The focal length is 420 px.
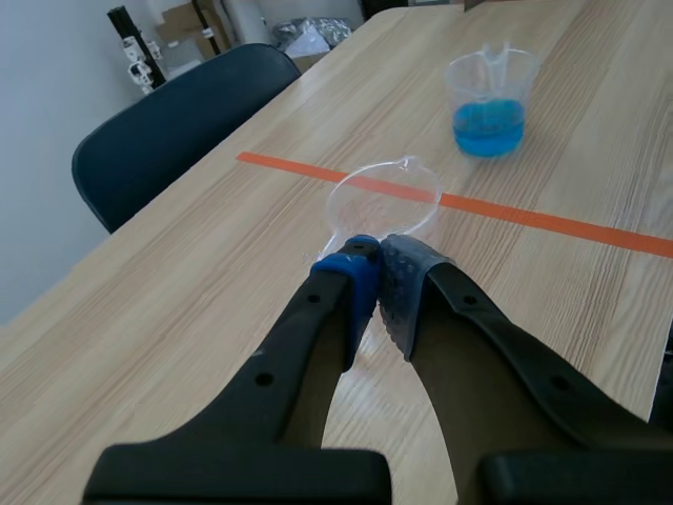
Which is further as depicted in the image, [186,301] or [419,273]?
[186,301]

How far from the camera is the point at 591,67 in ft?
1.759

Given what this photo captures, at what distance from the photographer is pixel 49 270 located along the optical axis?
1557 mm

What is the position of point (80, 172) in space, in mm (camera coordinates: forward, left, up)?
(589, 373, 126)

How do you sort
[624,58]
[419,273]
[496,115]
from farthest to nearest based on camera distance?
1. [624,58]
2. [496,115]
3. [419,273]

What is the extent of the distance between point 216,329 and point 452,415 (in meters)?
0.346

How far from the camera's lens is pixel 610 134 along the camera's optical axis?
17.35 inches

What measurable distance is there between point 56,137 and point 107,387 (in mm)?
1536

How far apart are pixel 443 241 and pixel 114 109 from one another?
179.5 cm

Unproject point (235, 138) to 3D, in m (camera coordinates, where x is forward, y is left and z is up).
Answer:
(0.650, 0.165, 0.192)

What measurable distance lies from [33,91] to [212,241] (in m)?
1.452

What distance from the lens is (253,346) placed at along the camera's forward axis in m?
0.370

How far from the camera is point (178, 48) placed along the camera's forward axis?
7.397 feet

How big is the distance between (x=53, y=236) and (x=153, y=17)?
1354 mm

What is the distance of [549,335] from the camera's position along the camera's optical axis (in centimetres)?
30.7

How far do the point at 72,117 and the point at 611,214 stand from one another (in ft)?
5.995

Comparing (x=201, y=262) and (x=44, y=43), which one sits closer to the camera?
(x=201, y=262)

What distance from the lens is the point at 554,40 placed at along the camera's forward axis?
0.611m

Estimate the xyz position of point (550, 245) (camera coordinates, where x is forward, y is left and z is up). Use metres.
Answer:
(0.362, -0.185, 0.013)

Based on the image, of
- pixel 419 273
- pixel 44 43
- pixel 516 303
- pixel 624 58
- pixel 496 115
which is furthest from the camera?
pixel 44 43

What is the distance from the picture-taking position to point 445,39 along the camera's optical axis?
2.320ft

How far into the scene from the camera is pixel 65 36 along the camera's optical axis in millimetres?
1523

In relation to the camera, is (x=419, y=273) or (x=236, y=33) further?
(x=236, y=33)
